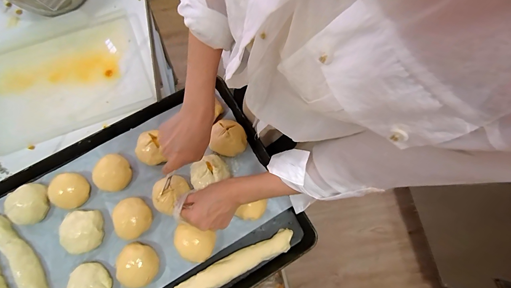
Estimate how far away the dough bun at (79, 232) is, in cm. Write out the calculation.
Edges: (58, 232), (104, 232)
Real span ≈ 8.7 cm
Span in pixels = 104 - 58 = 46 px
Focal length ≈ 260 px
Distance = focal length * real span / span in pixels = 260 * 8.7 / 46 = 49.2 cm
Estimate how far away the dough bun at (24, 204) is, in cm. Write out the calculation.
Edges: (3, 204), (49, 204)
Real span ≈ 8.7 cm
Span in pixels = 49 - 3 = 46 px
Distance = focal length * real span / span in pixels = 260 * 8.7 / 46 = 49.2 cm
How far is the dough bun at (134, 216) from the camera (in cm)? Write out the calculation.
Edges: (132, 197), (132, 240)
Real span ≈ 8.1 cm
Span in pixels = 240 - 197 = 43 px
Distance = focal length * real span / span in pixels = 260 * 8.1 / 43 = 49.0 cm
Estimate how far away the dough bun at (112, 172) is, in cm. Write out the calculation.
Edges: (92, 172), (132, 172)
Real span ≈ 8.0 cm
Span in pixels = 132 - 92 = 40 px
Distance = focal length * real span / span in pixels = 260 * 8.0 / 40 = 52.0 cm
